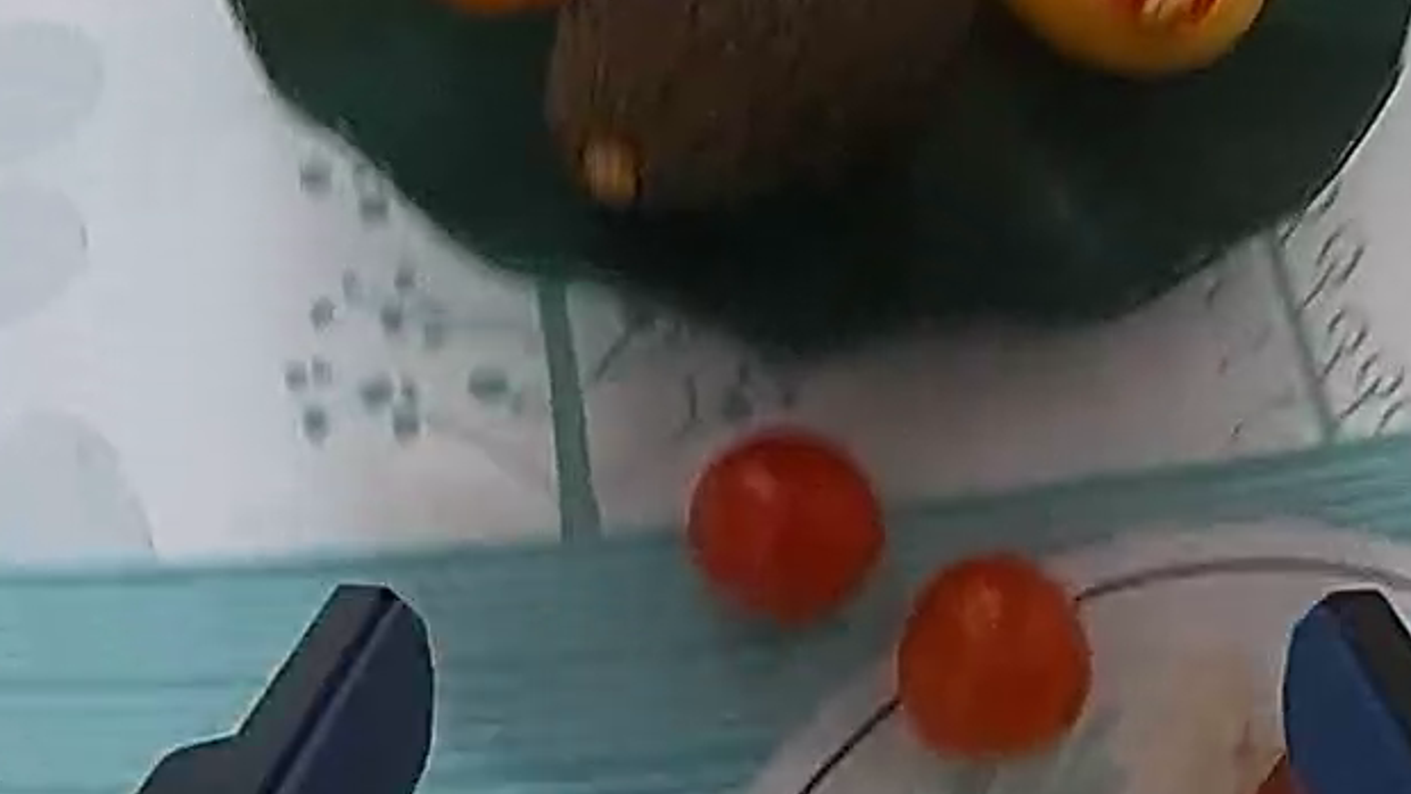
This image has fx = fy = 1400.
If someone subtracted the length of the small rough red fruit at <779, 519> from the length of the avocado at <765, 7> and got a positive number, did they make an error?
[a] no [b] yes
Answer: a
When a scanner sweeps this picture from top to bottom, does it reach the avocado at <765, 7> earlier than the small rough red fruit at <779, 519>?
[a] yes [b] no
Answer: a
